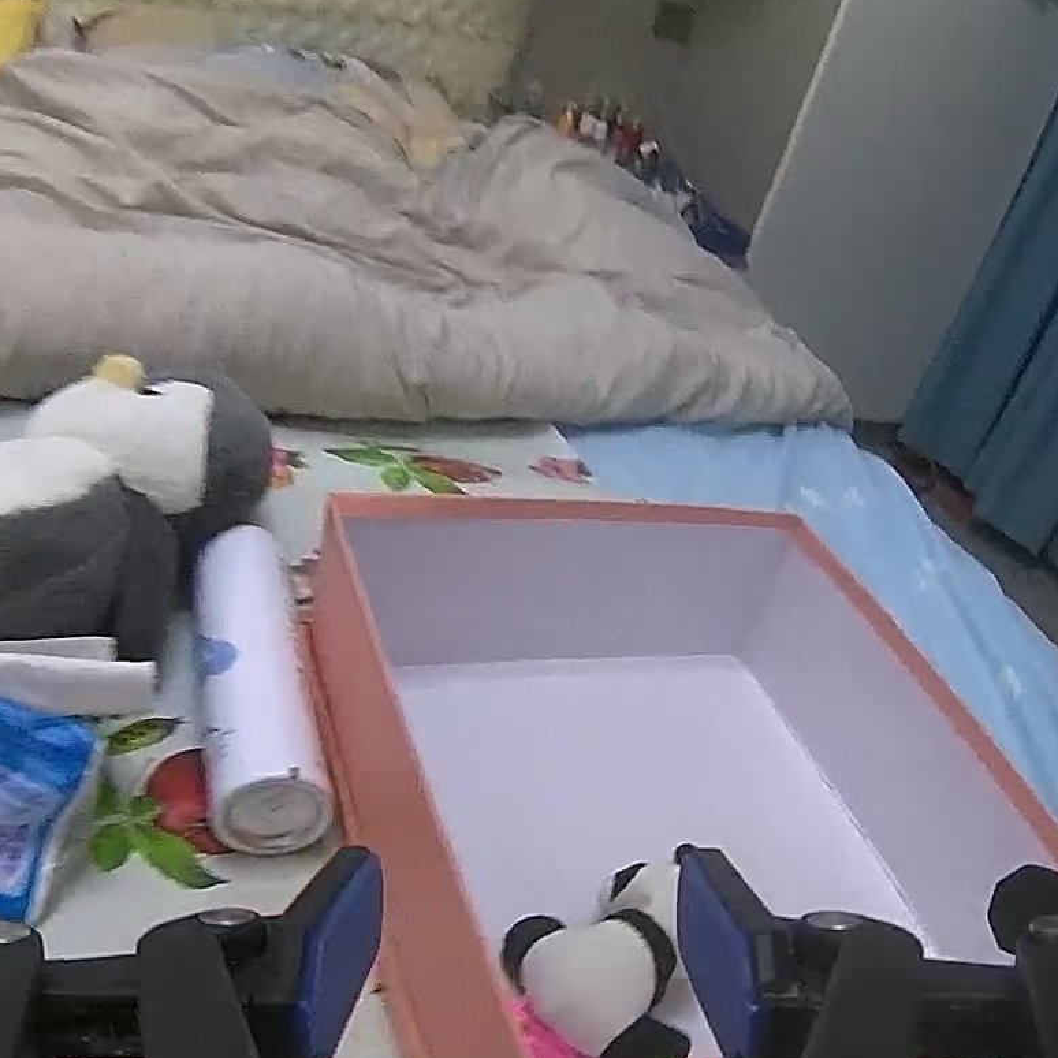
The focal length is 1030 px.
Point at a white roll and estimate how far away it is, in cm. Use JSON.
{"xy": [256, 693], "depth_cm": 48.6}
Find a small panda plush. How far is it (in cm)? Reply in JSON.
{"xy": [604, 967], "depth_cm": 41.5}
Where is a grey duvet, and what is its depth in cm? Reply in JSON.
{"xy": [194, 256], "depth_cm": 74.1}
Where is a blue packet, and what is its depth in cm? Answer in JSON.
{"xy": [38, 759], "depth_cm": 40.2}
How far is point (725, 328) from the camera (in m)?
1.087
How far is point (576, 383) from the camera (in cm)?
87.6
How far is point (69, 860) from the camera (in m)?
0.440
